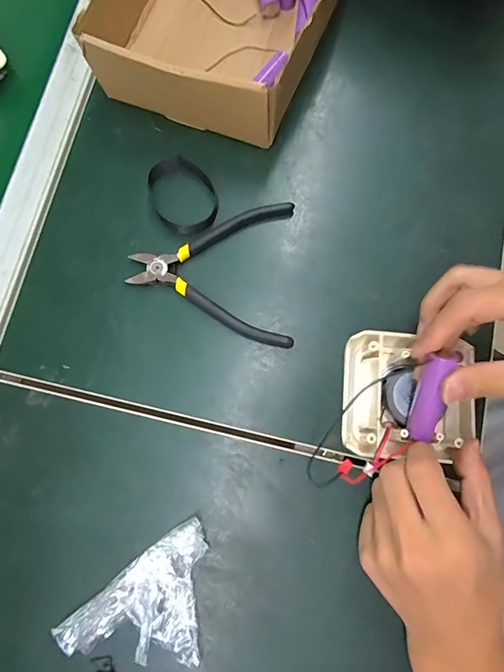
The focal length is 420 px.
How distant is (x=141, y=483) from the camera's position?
0.326 meters

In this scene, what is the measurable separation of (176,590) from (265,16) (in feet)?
1.681

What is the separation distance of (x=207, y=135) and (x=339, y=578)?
38.6 centimetres

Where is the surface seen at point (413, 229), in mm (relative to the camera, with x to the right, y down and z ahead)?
(142, -94, 368)

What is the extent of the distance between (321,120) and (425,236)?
0.144 m

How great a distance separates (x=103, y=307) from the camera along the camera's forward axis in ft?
1.174

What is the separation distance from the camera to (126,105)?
39.8 cm

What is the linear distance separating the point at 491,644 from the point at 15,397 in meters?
0.369

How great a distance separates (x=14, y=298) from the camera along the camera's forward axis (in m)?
0.359

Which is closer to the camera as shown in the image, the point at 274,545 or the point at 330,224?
the point at 274,545

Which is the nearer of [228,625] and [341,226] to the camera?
[228,625]

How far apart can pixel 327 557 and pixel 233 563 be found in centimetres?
7.0

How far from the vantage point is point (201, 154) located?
1.252 ft

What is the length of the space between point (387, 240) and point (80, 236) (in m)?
0.270

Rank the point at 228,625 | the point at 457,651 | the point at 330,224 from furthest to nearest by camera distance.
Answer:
the point at 330,224
the point at 228,625
the point at 457,651

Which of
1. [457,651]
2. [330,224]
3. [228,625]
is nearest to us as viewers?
[457,651]

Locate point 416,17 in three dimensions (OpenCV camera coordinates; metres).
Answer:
(0.159, -0.306, 0.403)

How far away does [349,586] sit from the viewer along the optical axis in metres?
0.304

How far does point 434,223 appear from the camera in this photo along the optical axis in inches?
14.48

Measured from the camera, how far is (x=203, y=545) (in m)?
0.309

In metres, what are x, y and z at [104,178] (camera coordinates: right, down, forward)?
(-0.133, -0.142, 0.378)

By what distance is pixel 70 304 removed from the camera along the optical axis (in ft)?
1.178

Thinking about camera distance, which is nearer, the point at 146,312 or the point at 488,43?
the point at 146,312
